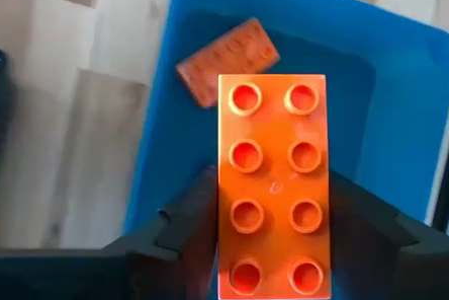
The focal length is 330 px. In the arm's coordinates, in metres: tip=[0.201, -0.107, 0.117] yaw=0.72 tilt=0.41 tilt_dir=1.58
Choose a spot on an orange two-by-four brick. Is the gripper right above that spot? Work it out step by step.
Orange two-by-four brick: pixel (275, 188)
Spot straight below the gripper: (271, 186)
Error right in the picture ~ -0.005 m
Error up in the picture ~ 0.005 m
Picture right, in the arm's axes = (cos(yaw), sin(yaw)) = (cos(0.72), sin(0.72)) = (0.752, 0.659)
Picture up, in the arm's axes = (-sin(yaw), cos(yaw)) = (-0.659, 0.752)
Move = error right * picture right + error up * picture up = -0.005 * (0.752, 0.659) + 0.005 * (-0.659, 0.752) = (-0.007, 0.000) m
Target = tip + move = (0.201, -0.107) + (-0.007, 0.000) = (0.194, -0.107) m
Length of the move = sqrt((-0.007)**2 + 0.000**2) = 0.007 m
Lined up (within 0.02 m)? 0.007 < 0.02, so yes
